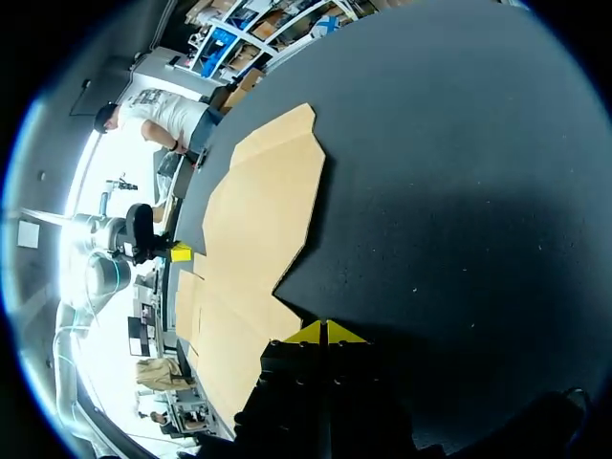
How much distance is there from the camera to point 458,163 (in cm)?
7.7

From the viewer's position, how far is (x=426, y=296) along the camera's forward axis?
0.079 meters

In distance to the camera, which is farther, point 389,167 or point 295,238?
point 295,238

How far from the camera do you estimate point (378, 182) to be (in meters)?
0.107

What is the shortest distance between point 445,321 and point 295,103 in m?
0.251

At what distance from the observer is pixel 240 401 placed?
157 mm

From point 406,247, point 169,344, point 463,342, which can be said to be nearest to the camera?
point 463,342

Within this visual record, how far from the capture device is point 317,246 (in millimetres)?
127

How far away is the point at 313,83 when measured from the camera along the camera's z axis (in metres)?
0.185

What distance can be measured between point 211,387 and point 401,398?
0.913ft

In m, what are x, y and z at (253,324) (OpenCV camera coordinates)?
(-0.058, 0.069, 0.158)

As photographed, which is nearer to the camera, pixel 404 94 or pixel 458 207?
pixel 458 207

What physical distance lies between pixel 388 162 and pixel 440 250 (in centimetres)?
5.8

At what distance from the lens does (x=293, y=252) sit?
0.137 m

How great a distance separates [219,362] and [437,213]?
0.896 feet

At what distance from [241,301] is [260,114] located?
0.284 meters

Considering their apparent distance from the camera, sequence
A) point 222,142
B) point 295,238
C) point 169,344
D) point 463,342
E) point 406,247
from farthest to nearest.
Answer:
point 169,344, point 222,142, point 295,238, point 406,247, point 463,342

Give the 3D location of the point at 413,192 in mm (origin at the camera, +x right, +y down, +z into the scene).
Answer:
(47, -26, 92)

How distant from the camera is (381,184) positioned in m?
0.105

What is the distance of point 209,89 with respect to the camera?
2.153 metres

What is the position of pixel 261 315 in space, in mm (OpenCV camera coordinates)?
(-48, 57, 152)

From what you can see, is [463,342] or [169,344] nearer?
[463,342]

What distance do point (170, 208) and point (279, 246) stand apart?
138.1cm
